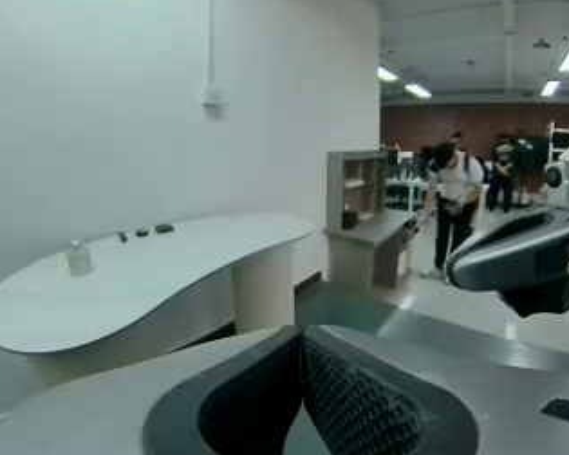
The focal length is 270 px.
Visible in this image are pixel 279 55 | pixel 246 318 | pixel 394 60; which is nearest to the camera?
pixel 246 318

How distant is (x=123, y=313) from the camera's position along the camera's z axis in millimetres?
562

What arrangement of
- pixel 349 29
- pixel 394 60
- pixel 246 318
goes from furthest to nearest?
1. pixel 394 60
2. pixel 349 29
3. pixel 246 318

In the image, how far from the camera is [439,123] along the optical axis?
15.877 ft

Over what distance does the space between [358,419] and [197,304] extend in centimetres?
146.0

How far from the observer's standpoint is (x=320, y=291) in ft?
7.091

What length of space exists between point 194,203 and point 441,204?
2.396 meters

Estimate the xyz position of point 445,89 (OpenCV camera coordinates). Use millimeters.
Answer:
(3312, -2776, 4644)

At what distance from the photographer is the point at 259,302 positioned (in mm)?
1173

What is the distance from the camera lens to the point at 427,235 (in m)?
3.677

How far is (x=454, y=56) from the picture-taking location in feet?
10.862

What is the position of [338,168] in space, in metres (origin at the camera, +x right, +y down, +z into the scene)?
(0.403, -0.433, 1.960)

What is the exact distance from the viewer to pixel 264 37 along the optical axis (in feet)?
4.359

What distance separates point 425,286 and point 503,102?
180.38 inches

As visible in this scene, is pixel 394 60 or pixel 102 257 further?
pixel 394 60

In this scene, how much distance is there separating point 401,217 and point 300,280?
3.698 ft

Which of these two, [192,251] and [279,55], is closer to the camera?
[192,251]

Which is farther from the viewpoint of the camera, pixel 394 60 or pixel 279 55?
pixel 394 60

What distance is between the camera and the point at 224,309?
5.112 ft

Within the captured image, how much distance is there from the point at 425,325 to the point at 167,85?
2.065 m

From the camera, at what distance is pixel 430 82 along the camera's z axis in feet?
14.605

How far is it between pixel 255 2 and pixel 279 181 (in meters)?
1.070

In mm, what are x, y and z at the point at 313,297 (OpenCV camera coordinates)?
(221, 540, 2088)
